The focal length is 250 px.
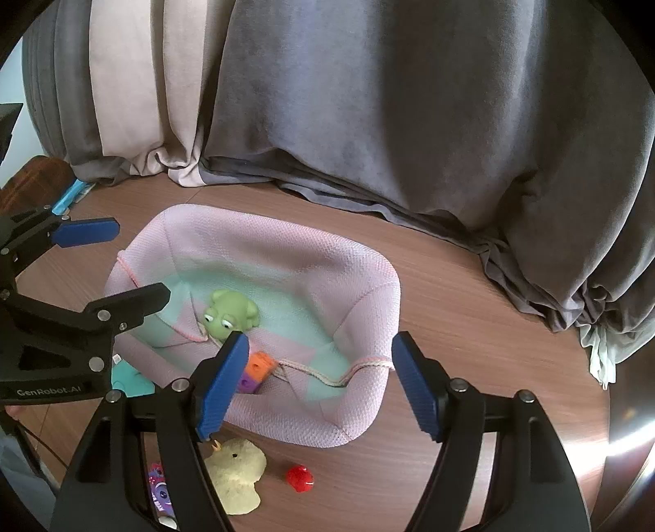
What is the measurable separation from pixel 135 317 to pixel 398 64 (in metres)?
0.359

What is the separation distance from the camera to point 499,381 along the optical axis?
237 mm

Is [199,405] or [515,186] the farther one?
[515,186]

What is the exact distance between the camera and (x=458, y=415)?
0.055 m

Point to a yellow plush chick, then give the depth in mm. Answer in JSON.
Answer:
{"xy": [240, 475], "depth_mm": 139}

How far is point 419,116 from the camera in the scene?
25.8 cm

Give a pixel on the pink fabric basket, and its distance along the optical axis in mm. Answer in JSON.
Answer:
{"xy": [328, 262], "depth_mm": 203}

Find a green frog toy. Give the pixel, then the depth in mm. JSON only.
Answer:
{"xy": [230, 314], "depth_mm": 213}

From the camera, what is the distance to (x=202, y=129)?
1.183ft

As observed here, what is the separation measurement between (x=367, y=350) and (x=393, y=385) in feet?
0.400

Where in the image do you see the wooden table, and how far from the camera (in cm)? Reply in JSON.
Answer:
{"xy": [471, 348], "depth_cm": 26.7}

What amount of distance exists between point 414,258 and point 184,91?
426 millimetres

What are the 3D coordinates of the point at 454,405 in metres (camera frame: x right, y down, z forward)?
(0.042, 0.043, 0.062)

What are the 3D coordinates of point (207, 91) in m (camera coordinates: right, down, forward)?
(-0.173, -0.266, 0.285)

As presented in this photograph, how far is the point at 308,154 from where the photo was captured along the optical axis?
1.131ft

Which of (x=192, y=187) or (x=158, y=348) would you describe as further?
(x=192, y=187)

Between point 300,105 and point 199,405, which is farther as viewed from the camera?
point 300,105

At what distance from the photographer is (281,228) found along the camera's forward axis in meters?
0.199

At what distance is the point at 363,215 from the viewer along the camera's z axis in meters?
0.401

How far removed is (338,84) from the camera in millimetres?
261

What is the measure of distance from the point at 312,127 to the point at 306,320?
251mm
